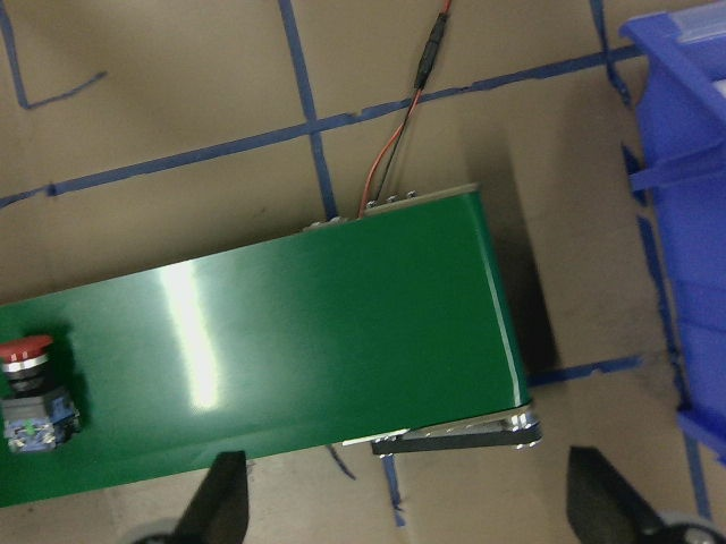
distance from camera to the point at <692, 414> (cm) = 39.9
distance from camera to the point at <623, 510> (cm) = 11.3
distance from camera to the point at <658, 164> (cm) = 36.7
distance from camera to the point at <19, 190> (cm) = 45.4
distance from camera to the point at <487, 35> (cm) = 41.1
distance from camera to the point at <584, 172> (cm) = 41.0
